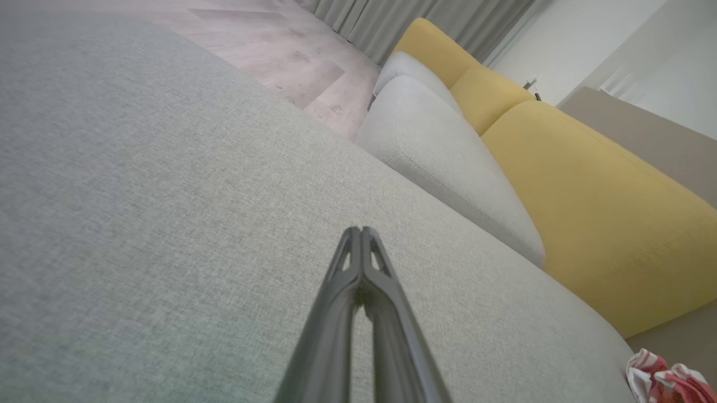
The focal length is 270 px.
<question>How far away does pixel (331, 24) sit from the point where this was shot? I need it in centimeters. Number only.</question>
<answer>308.8</answer>
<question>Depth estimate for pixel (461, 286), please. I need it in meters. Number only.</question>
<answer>0.259</answer>
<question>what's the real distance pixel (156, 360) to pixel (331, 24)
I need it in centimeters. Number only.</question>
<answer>373.5</answer>
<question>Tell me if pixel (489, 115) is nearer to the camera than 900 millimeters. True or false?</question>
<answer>False</answer>
